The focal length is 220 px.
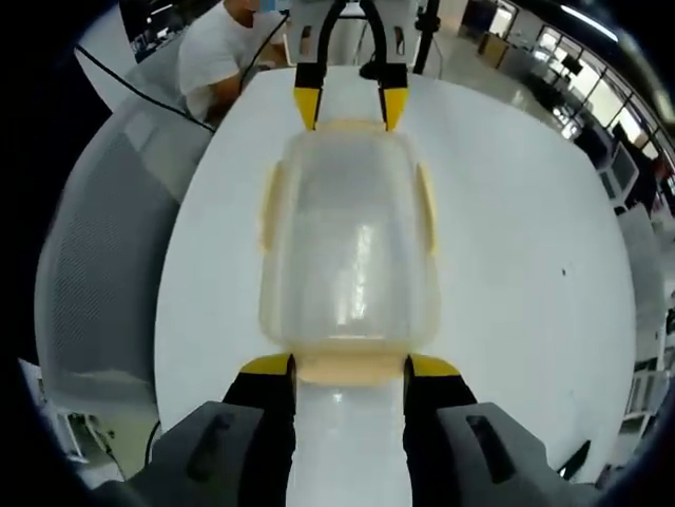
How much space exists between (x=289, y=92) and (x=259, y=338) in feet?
1.375

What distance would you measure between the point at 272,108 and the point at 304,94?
0.771 ft

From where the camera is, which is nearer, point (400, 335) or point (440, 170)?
point (400, 335)

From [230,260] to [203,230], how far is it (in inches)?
2.42

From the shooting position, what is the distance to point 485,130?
1.058 ft

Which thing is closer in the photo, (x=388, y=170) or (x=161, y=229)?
(x=388, y=170)

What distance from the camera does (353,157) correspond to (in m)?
0.210

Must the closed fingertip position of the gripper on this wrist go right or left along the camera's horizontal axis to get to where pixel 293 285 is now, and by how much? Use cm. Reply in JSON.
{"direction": "left", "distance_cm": 5.4}

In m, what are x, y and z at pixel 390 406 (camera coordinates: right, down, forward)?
(0.042, 0.142, 0.177)

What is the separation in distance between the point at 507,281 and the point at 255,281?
29.0cm

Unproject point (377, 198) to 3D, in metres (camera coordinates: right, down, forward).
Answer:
(0.028, -0.054, 0.198)

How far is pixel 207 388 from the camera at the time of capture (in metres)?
0.172

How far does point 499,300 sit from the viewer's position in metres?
0.214

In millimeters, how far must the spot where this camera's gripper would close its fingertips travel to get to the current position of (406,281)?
75

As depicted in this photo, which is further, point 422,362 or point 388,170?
point 388,170

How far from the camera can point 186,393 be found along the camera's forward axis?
16.6 cm

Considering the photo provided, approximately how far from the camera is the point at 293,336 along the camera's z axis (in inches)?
6.51

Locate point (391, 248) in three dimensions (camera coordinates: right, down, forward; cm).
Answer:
(3.8, -0.7, 18.6)

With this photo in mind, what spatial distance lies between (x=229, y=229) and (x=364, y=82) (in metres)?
0.383

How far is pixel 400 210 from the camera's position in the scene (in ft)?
0.643

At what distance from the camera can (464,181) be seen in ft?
0.880

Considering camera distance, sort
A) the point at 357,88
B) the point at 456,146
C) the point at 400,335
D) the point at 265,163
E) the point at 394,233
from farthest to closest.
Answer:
1. the point at 357,88
2. the point at 456,146
3. the point at 265,163
4. the point at 394,233
5. the point at 400,335

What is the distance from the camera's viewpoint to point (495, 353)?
193 millimetres

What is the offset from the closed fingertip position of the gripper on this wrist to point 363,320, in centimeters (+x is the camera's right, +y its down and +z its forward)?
(0.2, -0.7, 4.0)

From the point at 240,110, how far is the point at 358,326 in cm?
41.3

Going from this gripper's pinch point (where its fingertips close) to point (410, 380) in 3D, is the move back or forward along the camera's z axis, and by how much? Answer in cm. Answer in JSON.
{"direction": "back", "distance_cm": 4.5}

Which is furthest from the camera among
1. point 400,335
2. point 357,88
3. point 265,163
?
point 357,88
